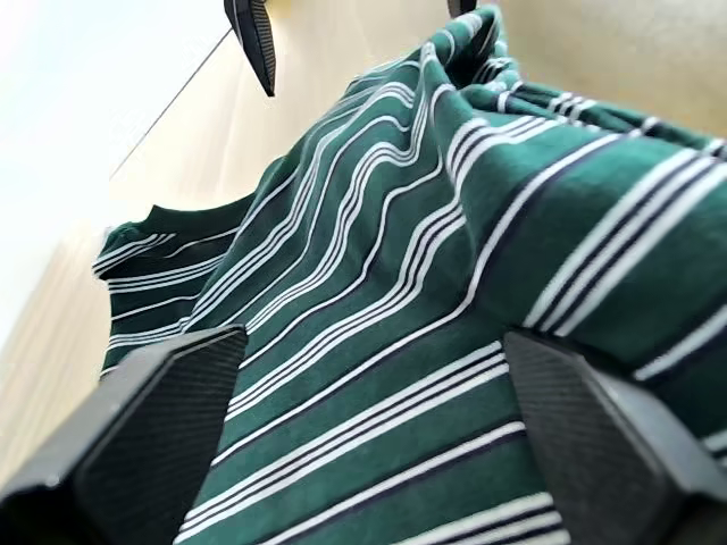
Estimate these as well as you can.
[INFO] depth to point (322,216): 16.0 cm
[INFO] nearest pick (point (269,269), point (362,455)): point (362,455)
[INFO] point (590,419) distance to camera: 6.0 cm
